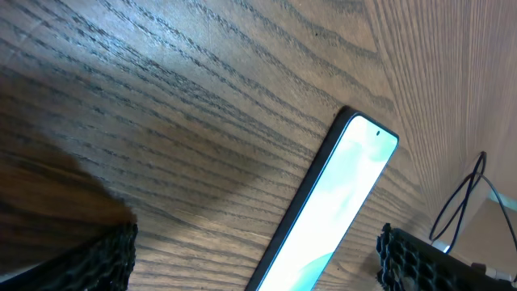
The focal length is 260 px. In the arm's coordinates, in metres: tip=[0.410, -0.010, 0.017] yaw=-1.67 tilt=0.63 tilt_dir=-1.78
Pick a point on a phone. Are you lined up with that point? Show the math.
Phone: at (358, 148)
Going straight down, the gripper lands at: (218, 195)
Offset right in the picture ~ 0.087 m
Offset up in the picture ~ 0.000 m
Picture right, in the arm's axes = (cos(yaw), sin(yaw)) = (cos(-1.67), sin(-1.67)) = (-0.099, -0.995)
Picture up, in the arm's axes = (-sin(yaw), cos(yaw)) = (0.995, -0.099)
Move = offset right * picture right + offset up * picture up = 0.087 * (-0.099, -0.995) + 0.000 * (0.995, -0.099) = (-0.009, -0.087) m
New position = tip + move = (0.410, -0.010) + (-0.009, -0.087) = (0.401, -0.097) m
Distance to move = sqrt((-0.009)**2 + (-0.087)**2) = 0.087 m
Lined up (within 0.02 m)? 0.087 >= 0.02, so no
